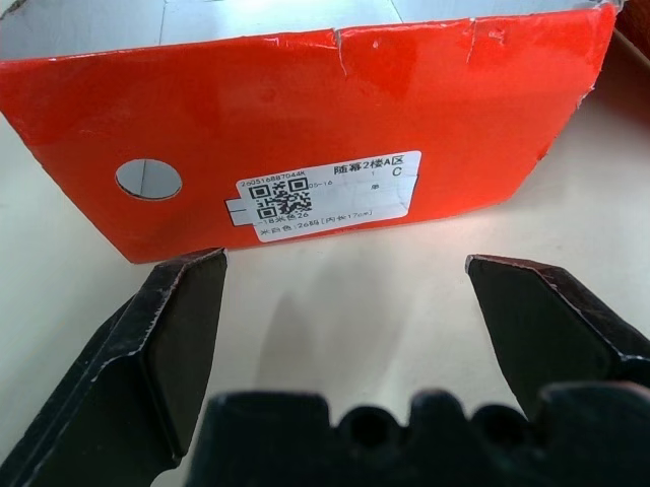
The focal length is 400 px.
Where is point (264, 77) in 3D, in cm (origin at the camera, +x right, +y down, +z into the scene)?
(-1.3, -3.8, 9.1)

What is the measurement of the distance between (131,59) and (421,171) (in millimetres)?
86

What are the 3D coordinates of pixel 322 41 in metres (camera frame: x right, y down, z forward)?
(0.001, -0.044, 0.087)

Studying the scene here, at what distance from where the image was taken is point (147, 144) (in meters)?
0.100

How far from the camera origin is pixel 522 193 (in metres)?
0.159

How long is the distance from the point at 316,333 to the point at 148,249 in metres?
0.063

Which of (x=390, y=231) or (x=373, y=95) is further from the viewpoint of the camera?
(x=390, y=231)

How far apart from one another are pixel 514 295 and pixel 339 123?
60mm

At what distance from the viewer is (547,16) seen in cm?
9.3

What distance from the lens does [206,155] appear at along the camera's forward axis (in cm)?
10.6

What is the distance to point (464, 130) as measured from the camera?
0.381 feet

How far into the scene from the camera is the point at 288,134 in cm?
10.5

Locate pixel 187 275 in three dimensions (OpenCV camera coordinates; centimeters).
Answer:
(-2.5, 0.6, 7.6)

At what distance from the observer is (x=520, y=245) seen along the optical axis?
0.146m

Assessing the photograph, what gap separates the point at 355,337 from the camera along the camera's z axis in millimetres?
128

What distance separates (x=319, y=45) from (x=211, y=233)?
0.071 meters

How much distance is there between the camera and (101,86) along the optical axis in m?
0.086

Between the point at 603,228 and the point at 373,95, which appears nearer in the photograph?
the point at 373,95

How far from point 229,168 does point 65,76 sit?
42 millimetres

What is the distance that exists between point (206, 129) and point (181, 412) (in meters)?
0.066
